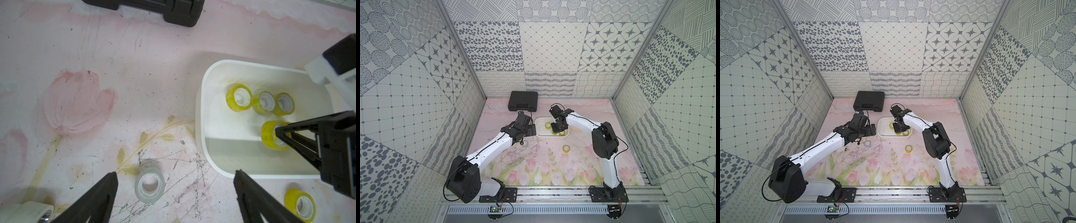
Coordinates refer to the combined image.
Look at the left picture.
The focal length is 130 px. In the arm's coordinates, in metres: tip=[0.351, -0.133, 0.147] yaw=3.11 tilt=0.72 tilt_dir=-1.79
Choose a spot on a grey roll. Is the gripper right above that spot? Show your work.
Grey roll: pixel (149, 185)
Spot straight below the gripper: (164, 158)
Gap right in the picture: about -0.024 m
Gap up in the picture: about -0.040 m
Picture right, in the arm's axes = (cos(yaw), sin(yaw)) = (cos(3.11), sin(3.11)) = (-1.000, 0.032)
Picture up, in the arm's axes = (-sin(yaw), cos(yaw)) = (-0.032, -1.000)
Move = gap right * picture right + gap up * picture up = -0.024 * (-1.000, 0.032) + (-0.040) * (-0.032, -1.000) = (0.025, 0.039) m
Goal = tip + move = (0.351, -0.133) + (0.025, 0.039) = (0.376, -0.094) m
Distance to move = sqrt(0.025^2 + 0.039^2) = 0.046 m
Lined up (within 0.02 m)? 0.046 >= 0.02, so no
